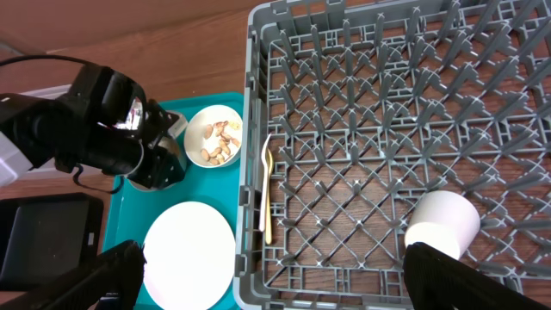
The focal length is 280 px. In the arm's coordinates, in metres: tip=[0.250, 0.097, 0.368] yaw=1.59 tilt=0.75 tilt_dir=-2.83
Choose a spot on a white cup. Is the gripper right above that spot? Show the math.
White cup: pixel (444, 223)
Spot straight below the gripper: (334, 239)
Offset right in the image ~ 0.128 m
Offset up in the image ~ 0.021 m
Image right, in the arm's axes = (cos(yaw), sin(yaw)) = (cos(1.59), sin(1.59)) = (-0.019, 1.000)
Image up, in the arm's axes = (-sin(yaw), cos(yaw)) = (-1.000, -0.019)
Move = offset right * image right + offset up * image up = 0.128 * (-0.019, 1.000) + 0.021 * (-1.000, -0.019) = (-0.023, 0.128) m
Target = tip + move = (0.250, 0.097) + (-0.023, 0.128) = (0.227, 0.225) m
Distance to move = sqrt((-0.023)**2 + 0.128**2) = 0.130 m
Lined up (within 0.02 m)? 0.130 >= 0.02, so no
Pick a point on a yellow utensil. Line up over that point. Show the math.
Yellow utensil: pixel (269, 153)
Spot straight below the gripper: (334, 239)
Offset right in the image ~ -0.098 m
Offset up in the image ~ 0.138 m
Image right, in the arm's axes = (cos(yaw), sin(yaw)) = (cos(1.59), sin(1.59)) = (-0.019, 1.000)
Image up, in the arm's axes = (-sin(yaw), cos(yaw)) = (-1.000, -0.019)
Move = offset right * image right + offset up * image up = -0.098 * (-0.019, 1.000) + 0.138 * (-1.000, -0.019) = (-0.136, -0.101) m
Target = tip + move = (0.250, 0.097) + (-0.136, -0.101) = (0.114, -0.004) m
Distance to move = sqrt((-0.136)**2 + (-0.101)**2) = 0.169 m
Lined up before the move (within 0.02 m)? 0.169 >= 0.02, so no
